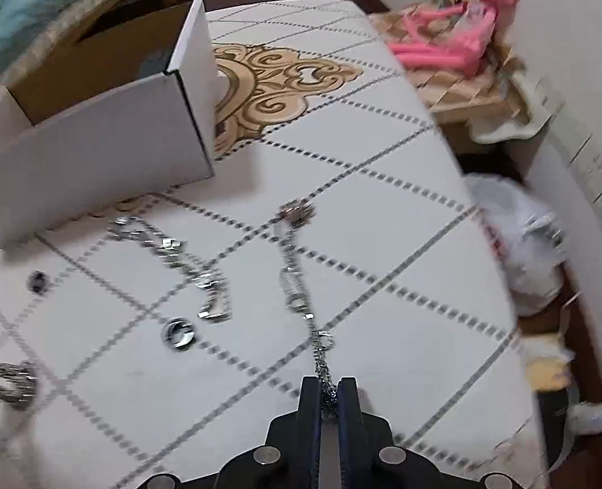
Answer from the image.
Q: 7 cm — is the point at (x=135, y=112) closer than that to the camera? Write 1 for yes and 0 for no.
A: 0
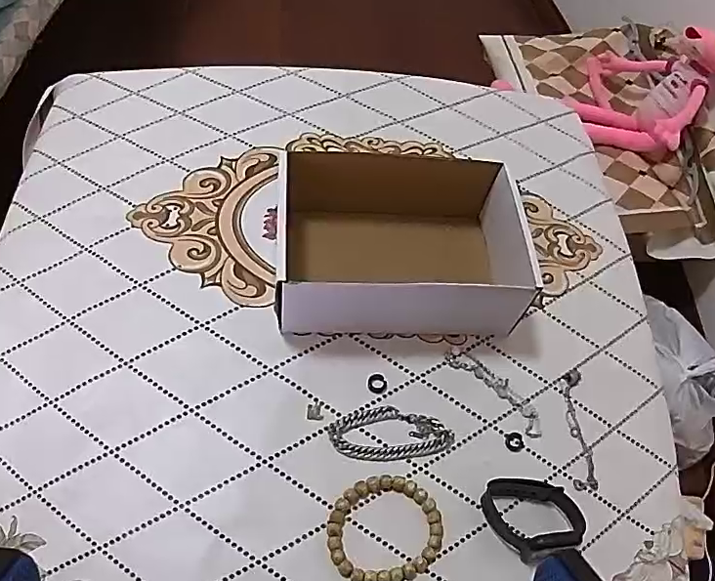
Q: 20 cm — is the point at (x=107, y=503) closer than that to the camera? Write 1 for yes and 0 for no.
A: 0
